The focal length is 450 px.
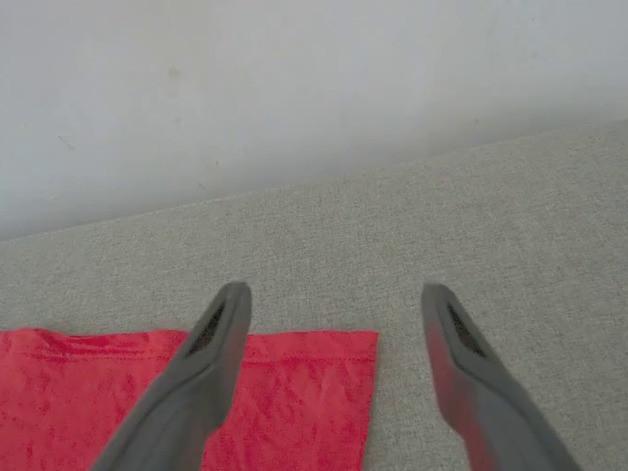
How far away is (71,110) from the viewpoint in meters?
0.400

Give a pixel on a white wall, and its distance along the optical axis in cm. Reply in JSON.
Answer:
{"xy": [303, 48], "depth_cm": 37.1}

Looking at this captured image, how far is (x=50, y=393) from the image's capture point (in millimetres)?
276

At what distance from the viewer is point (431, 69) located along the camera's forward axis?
1.318ft

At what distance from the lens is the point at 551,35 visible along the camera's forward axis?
1.251 feet

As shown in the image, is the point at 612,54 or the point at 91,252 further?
the point at 612,54

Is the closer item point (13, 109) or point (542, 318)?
point (542, 318)

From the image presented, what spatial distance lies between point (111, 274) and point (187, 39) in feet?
0.618

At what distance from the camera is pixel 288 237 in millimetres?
326

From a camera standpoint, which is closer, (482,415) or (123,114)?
(482,415)

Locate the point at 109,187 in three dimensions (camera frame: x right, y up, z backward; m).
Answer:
(-0.218, 0.051, -0.490)

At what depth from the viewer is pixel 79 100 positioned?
0.393 m

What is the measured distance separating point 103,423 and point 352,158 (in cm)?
34.1

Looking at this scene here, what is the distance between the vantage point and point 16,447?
259 mm

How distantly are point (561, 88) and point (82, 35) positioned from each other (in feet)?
1.415

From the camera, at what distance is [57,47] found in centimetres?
35.0

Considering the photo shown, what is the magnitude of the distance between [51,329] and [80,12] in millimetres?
225

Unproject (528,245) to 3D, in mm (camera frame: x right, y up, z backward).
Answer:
(142, -7, -292)
